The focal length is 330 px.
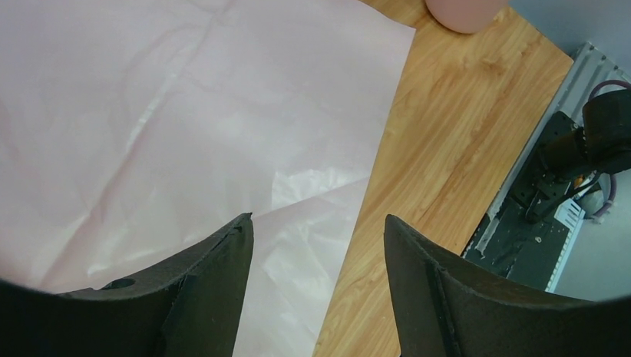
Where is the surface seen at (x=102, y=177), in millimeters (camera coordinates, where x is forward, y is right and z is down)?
(346, -222, -1)

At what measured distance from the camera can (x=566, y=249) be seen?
453 mm

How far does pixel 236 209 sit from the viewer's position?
369mm

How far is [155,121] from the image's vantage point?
379 millimetres

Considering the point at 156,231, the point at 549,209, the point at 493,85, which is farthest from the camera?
the point at 493,85

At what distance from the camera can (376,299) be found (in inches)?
14.69

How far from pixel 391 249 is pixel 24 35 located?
1.543 ft

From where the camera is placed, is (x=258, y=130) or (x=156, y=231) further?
(x=258, y=130)

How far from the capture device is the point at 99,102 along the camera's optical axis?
0.371 metres

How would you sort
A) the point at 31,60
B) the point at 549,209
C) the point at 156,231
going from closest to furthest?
the point at 156,231, the point at 31,60, the point at 549,209

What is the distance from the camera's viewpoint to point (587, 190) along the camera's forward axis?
49.9 centimetres

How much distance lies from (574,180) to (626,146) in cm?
14.5

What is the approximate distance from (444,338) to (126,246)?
33.7 cm

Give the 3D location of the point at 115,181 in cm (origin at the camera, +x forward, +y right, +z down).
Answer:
(34.8, -20.9, 0.3)

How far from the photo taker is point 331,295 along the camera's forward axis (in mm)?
362

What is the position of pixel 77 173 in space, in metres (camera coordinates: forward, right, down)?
(0.342, -0.245, -0.006)

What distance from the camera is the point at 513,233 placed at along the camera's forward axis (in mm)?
442

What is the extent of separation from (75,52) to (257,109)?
0.704 feet

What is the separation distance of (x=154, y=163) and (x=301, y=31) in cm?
26.9

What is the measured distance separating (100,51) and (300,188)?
28.4cm

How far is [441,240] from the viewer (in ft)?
1.368

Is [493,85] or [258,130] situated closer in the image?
[258,130]

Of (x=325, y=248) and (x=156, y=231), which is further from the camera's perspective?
(x=325, y=248)
